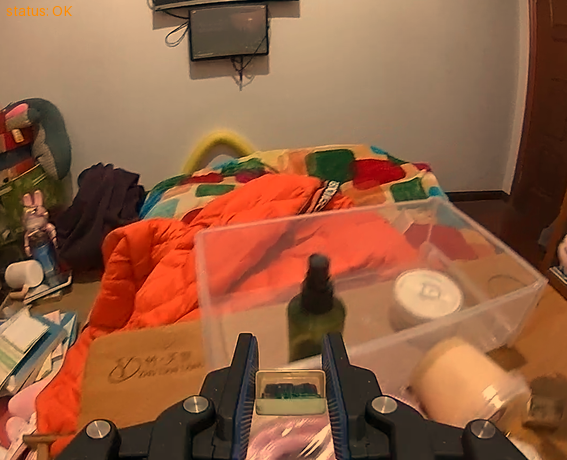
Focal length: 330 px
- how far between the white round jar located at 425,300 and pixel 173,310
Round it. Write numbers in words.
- Twenty-five centimetres
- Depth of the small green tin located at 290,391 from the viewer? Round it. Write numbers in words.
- Ten centimetres
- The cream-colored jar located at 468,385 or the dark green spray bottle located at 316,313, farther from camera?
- The dark green spray bottle
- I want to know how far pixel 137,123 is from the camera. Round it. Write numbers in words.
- One hundred fifty-nine centimetres
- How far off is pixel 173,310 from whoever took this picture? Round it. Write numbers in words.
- Thirty-three centimetres
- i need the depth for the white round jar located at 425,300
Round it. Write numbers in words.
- Twenty-six centimetres
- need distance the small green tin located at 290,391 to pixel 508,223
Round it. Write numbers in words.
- Two hundred forty-three centimetres
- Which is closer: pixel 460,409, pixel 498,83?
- Pixel 460,409
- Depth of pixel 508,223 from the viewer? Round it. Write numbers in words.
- One hundred ninety-three centimetres
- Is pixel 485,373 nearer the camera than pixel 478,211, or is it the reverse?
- Pixel 485,373
